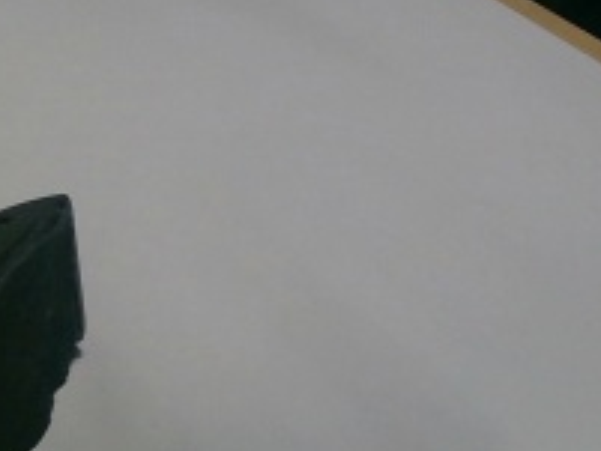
What's the depth to the surface at <345, 228>?
1: 5.6 inches
2: 8.8 inches
3: 14.0 inches
2
How much deeper does the surface at <294, 213> sit in the image than the surface at <52, 270>?
1: 2.1 inches
2: 5.4 inches
3: 3.4 inches
2
Please determine how far apart the surface at <52, 270> and the surface at <527, 368> are.
1: 3.5 inches
2: 11.6 inches
3: 6.3 inches
4: 21.1 inches
3
How far apart are the surface at <294, 213> and the surface at <153, 138> in real space, point to point?
1: 2.2 inches
2: 1.3 inches
3: 3.8 inches
1
please estimate depth for the surface at <527, 368>
1: 5.0 inches
2: 8.0 inches
3: 12.7 inches
2
Give the depth of the surface at <109, 353> relative to the camera.
1: 6.6 inches
2: 3.0 inches
3: 1.4 inches
4: 14.3 inches
1
